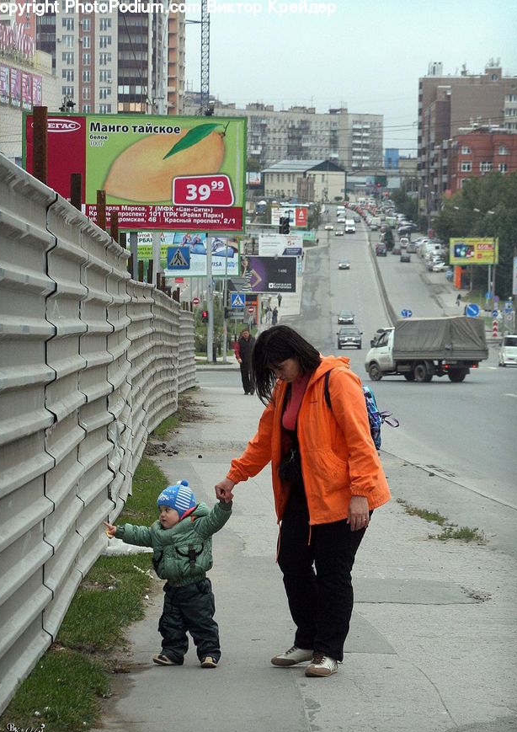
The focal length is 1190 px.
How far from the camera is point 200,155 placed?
81.5 ft

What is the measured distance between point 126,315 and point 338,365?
4.88 m

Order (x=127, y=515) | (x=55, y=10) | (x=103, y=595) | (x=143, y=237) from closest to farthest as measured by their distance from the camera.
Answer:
1. (x=103, y=595)
2. (x=127, y=515)
3. (x=55, y=10)
4. (x=143, y=237)

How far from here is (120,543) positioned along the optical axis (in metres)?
7.73

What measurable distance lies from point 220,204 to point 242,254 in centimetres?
5477

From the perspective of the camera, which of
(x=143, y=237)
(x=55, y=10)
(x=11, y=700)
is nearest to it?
(x=11, y=700)

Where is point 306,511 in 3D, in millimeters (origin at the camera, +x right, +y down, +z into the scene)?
(215, 648, 5298)

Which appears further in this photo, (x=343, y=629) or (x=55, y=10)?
(x=55, y=10)

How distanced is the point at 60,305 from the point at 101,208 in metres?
3.90

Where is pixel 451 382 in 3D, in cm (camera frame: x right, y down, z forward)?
(612, 53, 3774)

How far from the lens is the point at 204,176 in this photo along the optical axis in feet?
82.2

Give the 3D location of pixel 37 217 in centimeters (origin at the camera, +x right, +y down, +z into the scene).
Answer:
(-87, -59, 470)

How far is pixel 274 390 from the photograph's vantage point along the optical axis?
541cm

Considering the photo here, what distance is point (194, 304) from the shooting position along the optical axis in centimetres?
7555

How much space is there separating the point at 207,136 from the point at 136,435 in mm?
13880

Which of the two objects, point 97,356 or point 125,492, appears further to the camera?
point 125,492

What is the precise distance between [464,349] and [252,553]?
3066cm

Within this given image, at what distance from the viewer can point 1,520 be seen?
4.06 meters

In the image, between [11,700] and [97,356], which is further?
[97,356]

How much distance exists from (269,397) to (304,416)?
0.93 feet

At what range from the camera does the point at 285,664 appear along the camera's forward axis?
5345mm

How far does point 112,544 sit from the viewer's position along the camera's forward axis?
7677mm

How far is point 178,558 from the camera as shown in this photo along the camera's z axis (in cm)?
529
